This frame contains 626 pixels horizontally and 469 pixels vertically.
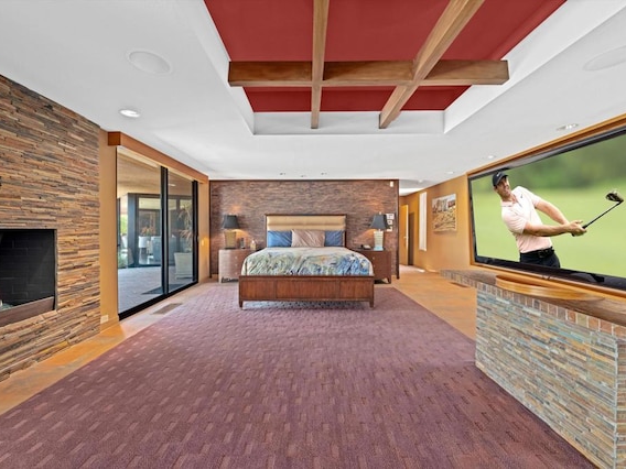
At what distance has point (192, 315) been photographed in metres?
4.16

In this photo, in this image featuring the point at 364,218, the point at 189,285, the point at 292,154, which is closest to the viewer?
the point at 292,154

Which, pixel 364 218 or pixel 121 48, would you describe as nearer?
pixel 121 48

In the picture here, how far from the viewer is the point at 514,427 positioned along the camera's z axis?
6.08 ft

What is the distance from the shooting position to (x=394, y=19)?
2.09 meters

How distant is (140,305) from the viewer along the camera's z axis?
14.5ft

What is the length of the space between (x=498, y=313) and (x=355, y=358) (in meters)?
1.27

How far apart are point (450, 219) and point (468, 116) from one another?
443cm

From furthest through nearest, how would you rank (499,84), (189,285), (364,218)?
1. (364,218)
2. (189,285)
3. (499,84)

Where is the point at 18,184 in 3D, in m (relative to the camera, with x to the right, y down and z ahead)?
(-2.56, -0.43, 2.46)

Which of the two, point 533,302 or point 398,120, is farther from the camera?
point 398,120

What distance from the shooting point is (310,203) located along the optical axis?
23.9ft

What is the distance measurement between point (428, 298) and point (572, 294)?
356 centimetres

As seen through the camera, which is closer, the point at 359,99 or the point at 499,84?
the point at 499,84

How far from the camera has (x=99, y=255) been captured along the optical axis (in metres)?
3.46

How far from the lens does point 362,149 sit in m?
4.45

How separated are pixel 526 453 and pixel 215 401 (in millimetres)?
1904

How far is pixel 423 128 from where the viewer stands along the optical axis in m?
3.77

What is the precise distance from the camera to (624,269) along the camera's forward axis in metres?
1.68

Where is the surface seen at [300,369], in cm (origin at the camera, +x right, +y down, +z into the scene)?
(-12, 118, 257)

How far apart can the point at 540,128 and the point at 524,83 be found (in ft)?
4.62

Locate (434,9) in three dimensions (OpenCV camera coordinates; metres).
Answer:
(0.81, -1.50, 1.99)

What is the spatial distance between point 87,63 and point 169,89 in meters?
0.57
